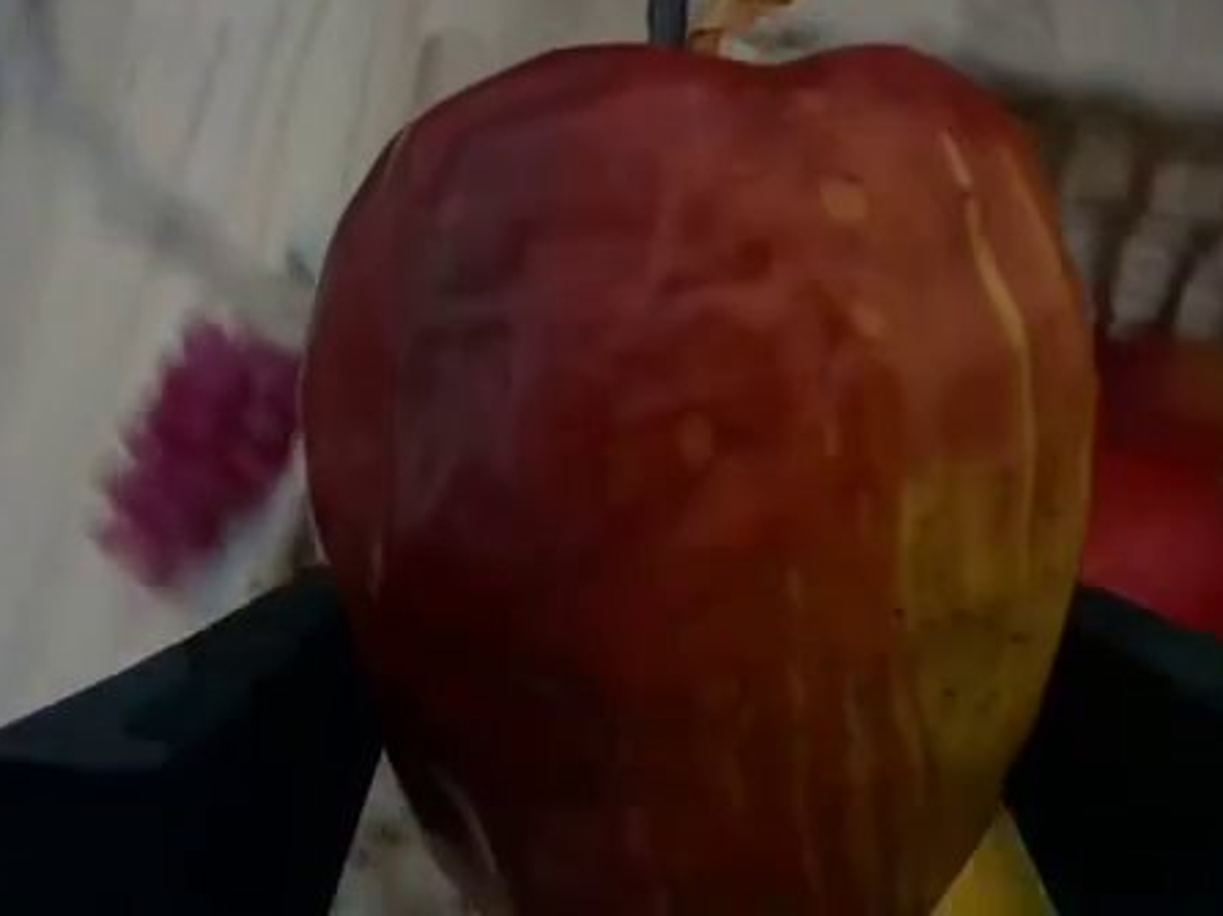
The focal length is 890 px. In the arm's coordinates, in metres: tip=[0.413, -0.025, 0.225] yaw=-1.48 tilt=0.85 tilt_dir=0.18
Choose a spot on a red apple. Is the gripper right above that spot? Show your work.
Red apple: pixel (714, 451)
Where the gripper would land: (689, 587)
Gap right in the image ≈ 0.003 m
Gap up in the image ≈ -0.006 m, after correcting for the viewing angle (in raw pixels, the point is above the landing spot)
Image right, in the arm's axes = (cos(yaw), sin(yaw)) = (cos(-1.48), sin(-1.48)) = (0.091, -0.996)
Image up, in the arm's axes = (-sin(yaw), cos(yaw)) = (0.996, 0.091)
Move = gap right × image right + gap up × image up = 0.003 × (0.091, -0.996) + (-0.006) × (0.996, 0.091) = (-0.006, -0.004) m
Target = tip + move = (0.413, -0.025) + (-0.006, -0.004) = (0.407, -0.029) m
Length of the move = √((-0.006)² + (-0.004)²) = 0.007 m
Lined up (within 0.02 m)? 0.007 < 0.02, so yes
